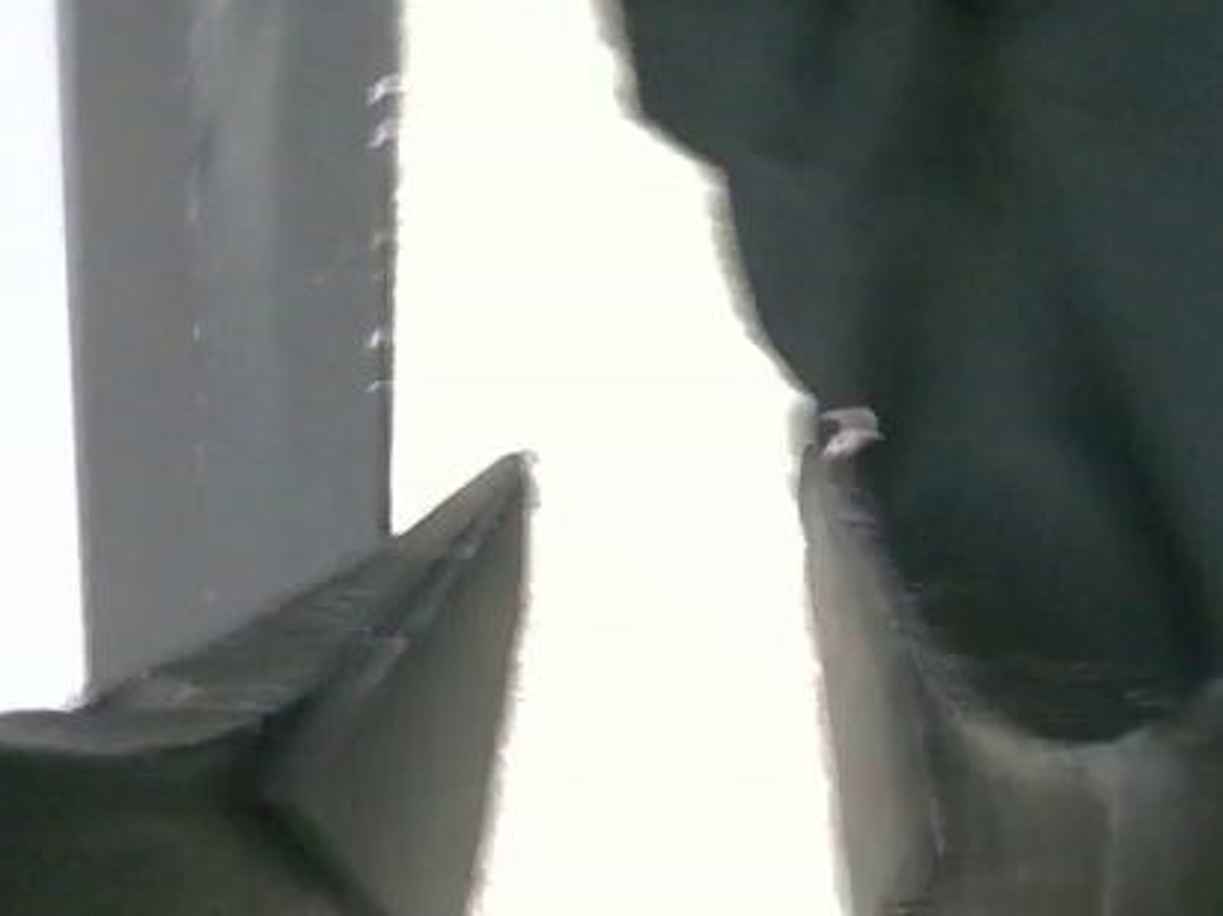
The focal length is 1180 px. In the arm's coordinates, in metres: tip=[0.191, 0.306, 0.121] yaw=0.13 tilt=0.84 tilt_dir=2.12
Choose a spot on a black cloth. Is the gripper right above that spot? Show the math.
Black cloth: pixel (1132, 10)
Where the gripper would land: (905, 365)
Gap right in the image: about 0.048 m
Gap up in the image: about 0.064 m
Image right, in the arm's axes = (cos(yaw), sin(yaw)) = (cos(0.13), sin(0.13)) = (0.992, 0.130)
Image up, in the arm's axes = (-sin(yaw), cos(yaw)) = (-0.130, 0.992)
Move = gap right * image right + gap up * image up = 0.048 * (0.992, 0.130) + 0.064 * (-0.130, 0.992) = (0.039, 0.070) m
Target = tip + move = (0.191, 0.306) + (0.039, 0.070) = (0.230, 0.376) m
Distance to move = sqrt(0.039^2 + 0.070^2) = 0.080 m
Lined up (within 0.02 m)? 0.080 >= 0.02, so no
